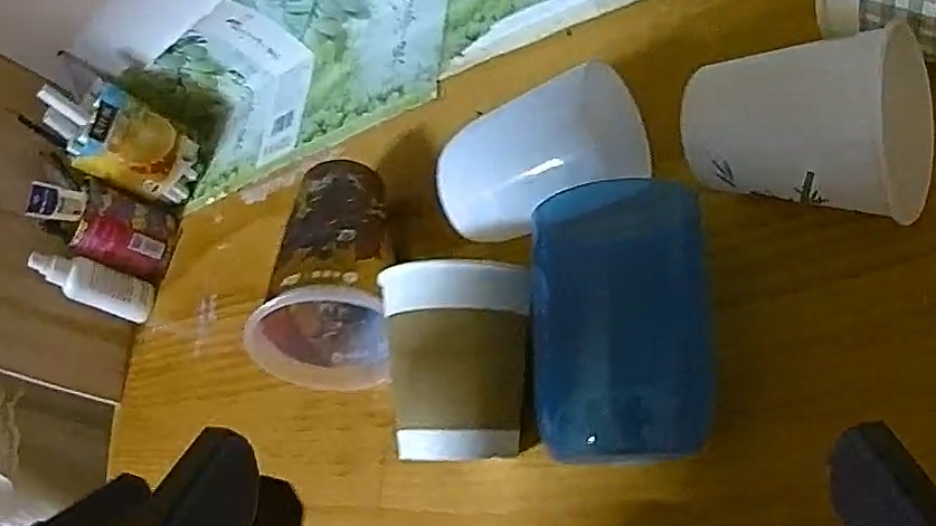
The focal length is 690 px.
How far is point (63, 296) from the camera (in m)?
0.539
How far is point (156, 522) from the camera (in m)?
0.077
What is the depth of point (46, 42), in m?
0.507
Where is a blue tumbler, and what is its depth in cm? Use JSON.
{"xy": [621, 297], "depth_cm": 24.1}
